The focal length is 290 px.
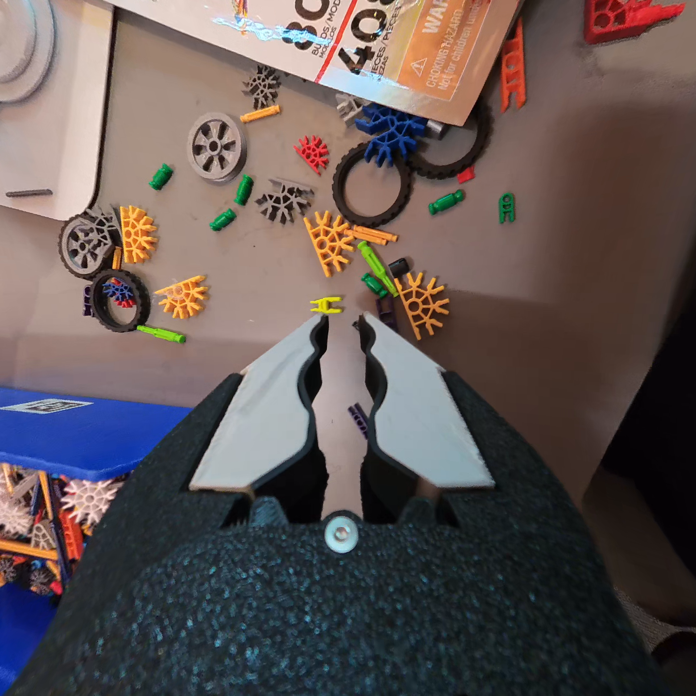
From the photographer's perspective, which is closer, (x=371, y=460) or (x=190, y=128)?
(x=371, y=460)

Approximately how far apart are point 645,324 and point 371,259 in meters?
0.145

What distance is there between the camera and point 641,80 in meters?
0.138

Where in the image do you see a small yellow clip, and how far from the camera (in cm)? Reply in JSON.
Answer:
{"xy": [326, 305], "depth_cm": 17.8}

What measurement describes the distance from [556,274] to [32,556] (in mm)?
451

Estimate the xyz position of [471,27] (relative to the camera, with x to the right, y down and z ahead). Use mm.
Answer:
(57, -149, 135)

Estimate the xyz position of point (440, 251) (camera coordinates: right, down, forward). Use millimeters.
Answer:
(52, -55, 166)

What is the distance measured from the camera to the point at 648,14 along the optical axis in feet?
0.427

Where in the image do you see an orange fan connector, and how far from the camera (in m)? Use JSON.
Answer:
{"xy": [422, 303], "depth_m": 0.169}

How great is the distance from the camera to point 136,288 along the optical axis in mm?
203

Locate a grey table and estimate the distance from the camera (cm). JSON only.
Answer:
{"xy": [233, 357], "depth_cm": 20.2}

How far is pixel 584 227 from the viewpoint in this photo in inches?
5.89

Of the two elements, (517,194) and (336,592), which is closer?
(336,592)

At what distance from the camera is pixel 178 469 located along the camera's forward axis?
6.6 cm

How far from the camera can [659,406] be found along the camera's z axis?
161 millimetres

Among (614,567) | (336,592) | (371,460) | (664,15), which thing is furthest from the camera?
(614,567)

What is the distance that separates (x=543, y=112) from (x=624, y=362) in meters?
0.134

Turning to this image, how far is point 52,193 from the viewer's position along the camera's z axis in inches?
8.45

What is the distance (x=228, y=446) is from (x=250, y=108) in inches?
8.10

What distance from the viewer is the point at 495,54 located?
0.438 ft
